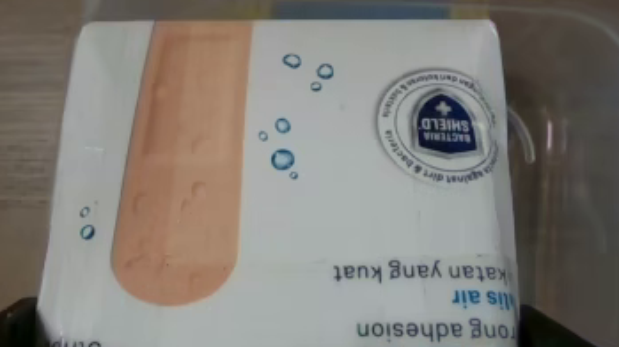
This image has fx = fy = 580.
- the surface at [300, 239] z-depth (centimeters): 9.4
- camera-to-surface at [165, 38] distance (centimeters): 10.4
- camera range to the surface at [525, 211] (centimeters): 20.3
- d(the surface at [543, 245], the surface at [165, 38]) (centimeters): 15.2
